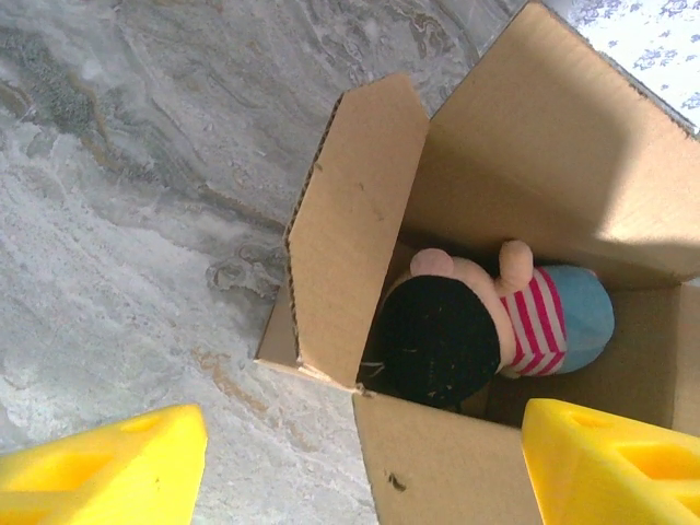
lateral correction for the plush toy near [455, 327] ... 2.5 inches to the right.
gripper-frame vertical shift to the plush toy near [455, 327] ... 3.6 inches down.
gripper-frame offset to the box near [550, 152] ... 3.9 inches to the right / 1.1 inches up / 6.2 inches forward.
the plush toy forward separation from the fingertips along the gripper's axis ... 6.9 inches.
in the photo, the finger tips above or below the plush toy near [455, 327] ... Below.
